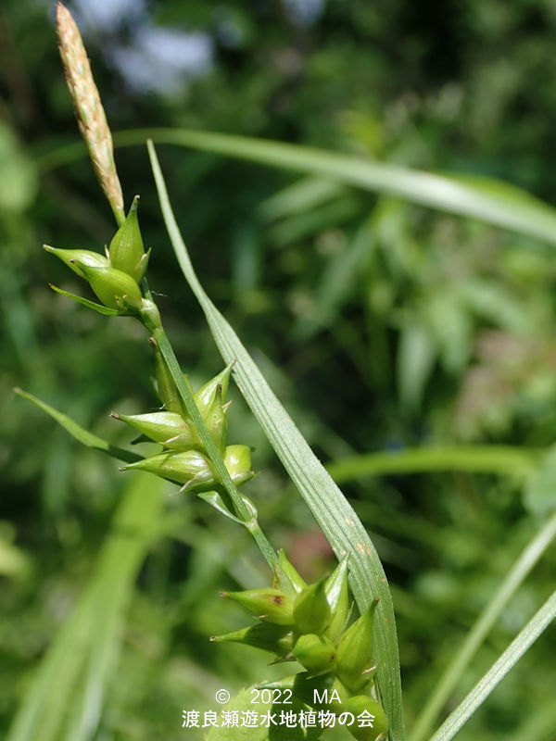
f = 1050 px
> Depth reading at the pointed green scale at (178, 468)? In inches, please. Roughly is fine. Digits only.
4
